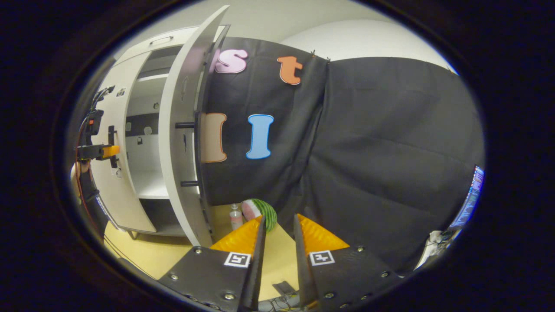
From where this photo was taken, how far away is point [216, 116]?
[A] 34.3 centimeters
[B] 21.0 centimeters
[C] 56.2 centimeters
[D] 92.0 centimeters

[C] 56.2 centimeters

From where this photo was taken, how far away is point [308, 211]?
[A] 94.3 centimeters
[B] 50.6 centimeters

[A] 94.3 centimeters

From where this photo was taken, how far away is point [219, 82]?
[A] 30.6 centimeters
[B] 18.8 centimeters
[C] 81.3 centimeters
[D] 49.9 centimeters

[D] 49.9 centimeters

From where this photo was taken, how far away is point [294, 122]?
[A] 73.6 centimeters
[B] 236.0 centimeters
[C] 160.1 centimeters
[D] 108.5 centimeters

[A] 73.6 centimeters

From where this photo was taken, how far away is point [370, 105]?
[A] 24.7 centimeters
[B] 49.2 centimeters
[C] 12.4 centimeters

[B] 49.2 centimeters

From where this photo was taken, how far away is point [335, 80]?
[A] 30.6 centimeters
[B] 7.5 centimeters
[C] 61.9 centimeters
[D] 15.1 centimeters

[C] 61.9 centimeters

